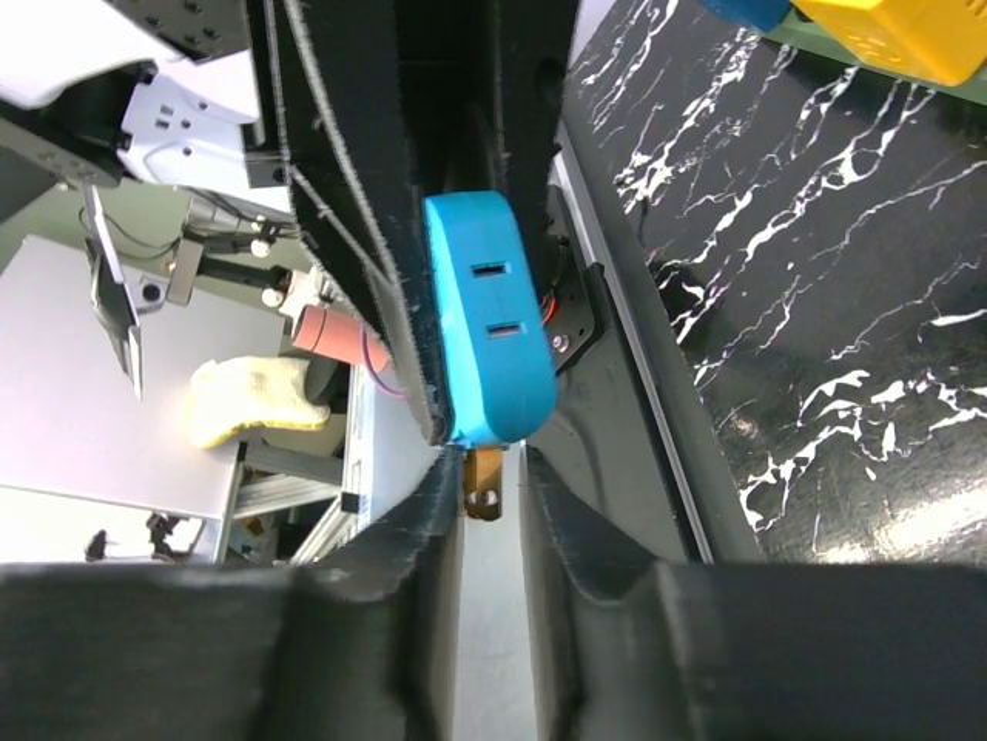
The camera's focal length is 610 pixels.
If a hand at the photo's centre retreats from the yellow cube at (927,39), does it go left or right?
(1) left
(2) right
(1) left

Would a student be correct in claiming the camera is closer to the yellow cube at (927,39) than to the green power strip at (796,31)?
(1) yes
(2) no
(1) yes

